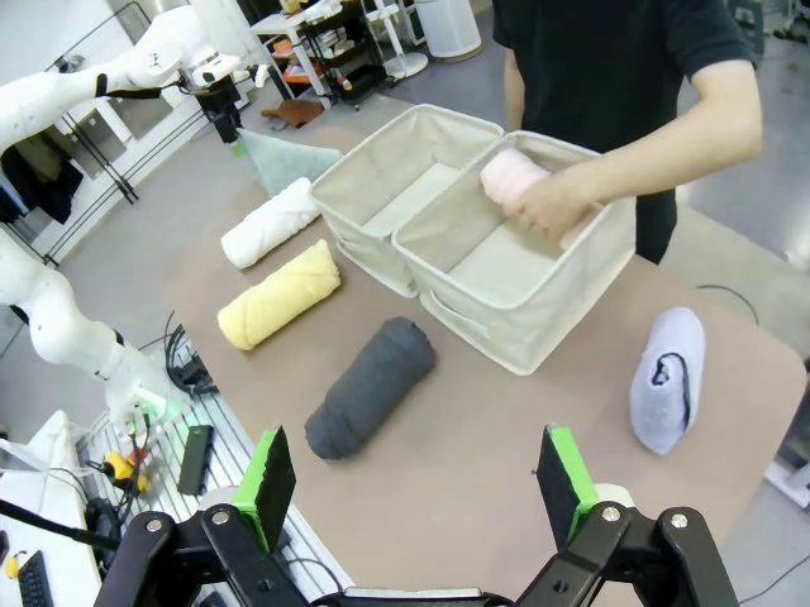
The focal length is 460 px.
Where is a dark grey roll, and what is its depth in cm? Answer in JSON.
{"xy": [398, 357], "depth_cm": 57.9}
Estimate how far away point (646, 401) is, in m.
0.419
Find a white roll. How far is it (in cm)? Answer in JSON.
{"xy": [291, 209], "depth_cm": 85.7}
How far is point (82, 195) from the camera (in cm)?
325.6
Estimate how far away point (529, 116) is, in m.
0.755
